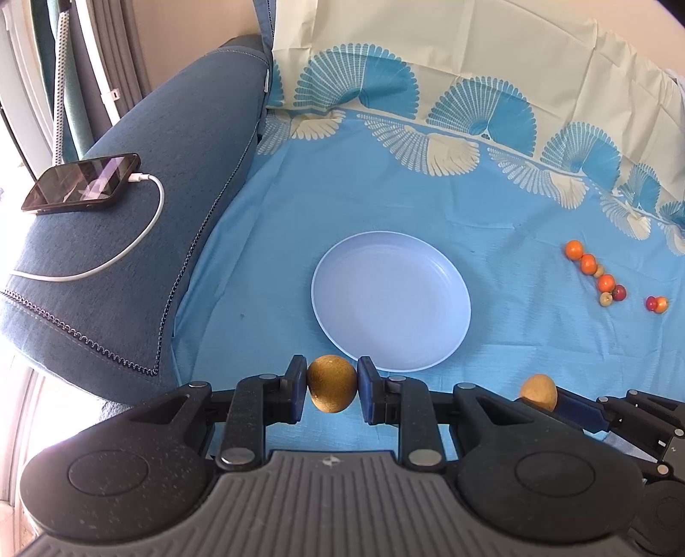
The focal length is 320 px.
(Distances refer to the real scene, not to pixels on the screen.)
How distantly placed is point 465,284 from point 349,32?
1.654ft

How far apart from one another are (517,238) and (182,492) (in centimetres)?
54.2

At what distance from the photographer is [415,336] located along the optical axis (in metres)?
0.355

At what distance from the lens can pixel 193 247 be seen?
0.369 m

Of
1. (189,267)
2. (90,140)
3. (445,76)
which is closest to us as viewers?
(189,267)

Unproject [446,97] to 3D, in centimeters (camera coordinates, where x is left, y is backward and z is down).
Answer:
(-22.9, -54.0, -38.6)

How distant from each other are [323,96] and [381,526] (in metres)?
0.646

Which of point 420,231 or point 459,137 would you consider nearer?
point 420,231

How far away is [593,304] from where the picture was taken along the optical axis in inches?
15.80

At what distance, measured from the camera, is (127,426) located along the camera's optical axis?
0.062 metres

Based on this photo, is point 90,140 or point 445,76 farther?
point 90,140

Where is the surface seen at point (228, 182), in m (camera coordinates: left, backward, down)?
(0.158, -0.441, -0.155)

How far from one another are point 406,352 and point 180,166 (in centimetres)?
33.8

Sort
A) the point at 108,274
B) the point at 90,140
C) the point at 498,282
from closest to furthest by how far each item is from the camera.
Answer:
1. the point at 108,274
2. the point at 498,282
3. the point at 90,140

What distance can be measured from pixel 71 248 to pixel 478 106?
721 mm

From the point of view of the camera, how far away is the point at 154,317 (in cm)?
28.8

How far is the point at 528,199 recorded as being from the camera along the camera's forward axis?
51.2 centimetres

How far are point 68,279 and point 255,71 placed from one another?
503mm

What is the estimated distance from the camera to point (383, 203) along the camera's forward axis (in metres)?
0.477

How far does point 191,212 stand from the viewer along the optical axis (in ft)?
1.151

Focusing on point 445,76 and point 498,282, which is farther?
point 445,76

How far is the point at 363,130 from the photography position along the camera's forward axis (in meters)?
0.543

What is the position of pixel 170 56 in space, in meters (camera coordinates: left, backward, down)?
(0.475, -0.654, -0.668)
